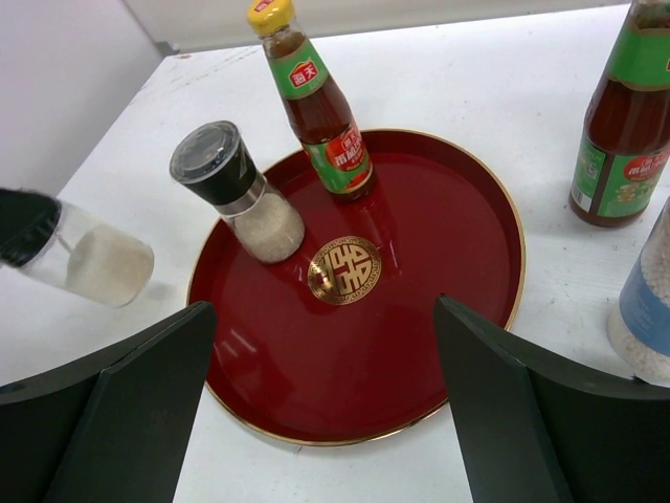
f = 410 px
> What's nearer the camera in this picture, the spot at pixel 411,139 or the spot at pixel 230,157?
spot at pixel 230,157
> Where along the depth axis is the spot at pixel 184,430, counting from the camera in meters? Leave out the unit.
0.118
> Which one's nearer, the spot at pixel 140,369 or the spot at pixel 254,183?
spot at pixel 140,369
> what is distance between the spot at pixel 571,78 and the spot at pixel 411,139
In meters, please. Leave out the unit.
0.170
